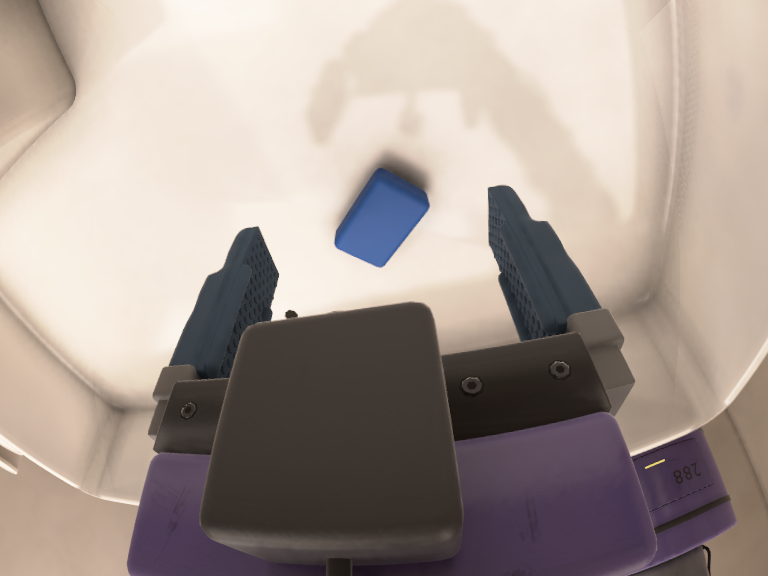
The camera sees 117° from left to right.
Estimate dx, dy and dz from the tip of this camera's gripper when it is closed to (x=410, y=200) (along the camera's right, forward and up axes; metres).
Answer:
(0.017, 0.036, 0.022)

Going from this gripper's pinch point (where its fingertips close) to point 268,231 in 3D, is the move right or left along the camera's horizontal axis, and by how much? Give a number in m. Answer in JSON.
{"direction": "left", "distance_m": 0.067}

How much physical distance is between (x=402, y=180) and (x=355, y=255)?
51mm

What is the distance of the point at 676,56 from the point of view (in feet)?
0.47

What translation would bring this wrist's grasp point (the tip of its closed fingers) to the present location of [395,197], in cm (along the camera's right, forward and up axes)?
(0.9, 3.4, 2.3)

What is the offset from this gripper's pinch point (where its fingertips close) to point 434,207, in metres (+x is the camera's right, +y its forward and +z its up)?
(0.033, 0.059, 0.024)

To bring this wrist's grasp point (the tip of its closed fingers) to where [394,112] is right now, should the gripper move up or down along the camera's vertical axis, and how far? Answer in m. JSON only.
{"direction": "up", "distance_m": 0.065}

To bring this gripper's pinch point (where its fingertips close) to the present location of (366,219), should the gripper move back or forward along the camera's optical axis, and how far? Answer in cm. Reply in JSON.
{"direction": "forward", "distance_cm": 4.3}

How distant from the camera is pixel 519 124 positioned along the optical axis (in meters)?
0.18

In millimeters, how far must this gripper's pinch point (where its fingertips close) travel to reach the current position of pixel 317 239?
81

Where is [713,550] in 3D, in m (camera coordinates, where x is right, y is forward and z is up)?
(1.934, 1.210, -1.541)

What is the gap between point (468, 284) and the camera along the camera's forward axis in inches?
10.09

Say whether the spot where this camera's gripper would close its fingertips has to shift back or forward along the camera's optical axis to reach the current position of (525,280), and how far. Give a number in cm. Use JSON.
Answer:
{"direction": "back", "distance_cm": 5.4}

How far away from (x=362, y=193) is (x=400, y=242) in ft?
0.11

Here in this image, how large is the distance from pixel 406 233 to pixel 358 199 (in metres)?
0.03

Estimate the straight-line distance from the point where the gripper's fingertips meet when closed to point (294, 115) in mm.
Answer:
80

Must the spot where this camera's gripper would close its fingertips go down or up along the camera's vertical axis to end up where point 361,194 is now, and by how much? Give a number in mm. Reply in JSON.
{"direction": "up", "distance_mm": 27}

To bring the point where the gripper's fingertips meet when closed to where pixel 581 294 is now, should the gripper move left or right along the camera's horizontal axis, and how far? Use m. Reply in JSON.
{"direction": "right", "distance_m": 0.056}

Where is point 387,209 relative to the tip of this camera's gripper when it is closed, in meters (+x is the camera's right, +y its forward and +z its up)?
(0.005, 0.039, 0.018)

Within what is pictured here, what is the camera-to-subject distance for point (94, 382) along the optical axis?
0.34m
